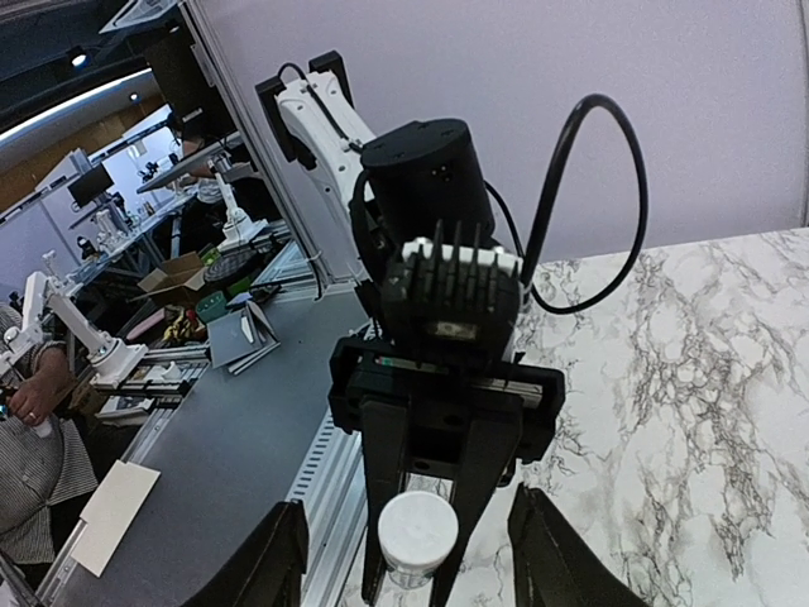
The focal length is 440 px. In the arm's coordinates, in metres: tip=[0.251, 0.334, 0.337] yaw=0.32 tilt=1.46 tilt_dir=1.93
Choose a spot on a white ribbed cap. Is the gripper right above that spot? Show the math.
White ribbed cap: pixel (417, 521)
Going straight down, the gripper lands at: (417, 546)
Offset right in the image ≈ 0.001 m
Offset up in the image ≈ 0.007 m
Image right, in the arm's axes = (cos(yaw), sin(yaw)) = (cos(0.32), sin(0.32)) = (0.949, 0.315)
Image up, in the arm's axes = (-sin(yaw), cos(yaw)) = (-0.315, 0.949)
Move = offset right × image right + offset up × image up = 0.001 × (0.949, 0.315) + 0.007 × (-0.315, 0.949) = (-0.001, 0.007) m
New position = tip + move = (0.251, 0.334) + (-0.001, 0.007) = (0.250, 0.341) m
Length of the move = √((-0.001)² + 0.007²) = 0.007 m
Lined up (within 0.02 m)? 0.007 < 0.02, so yes
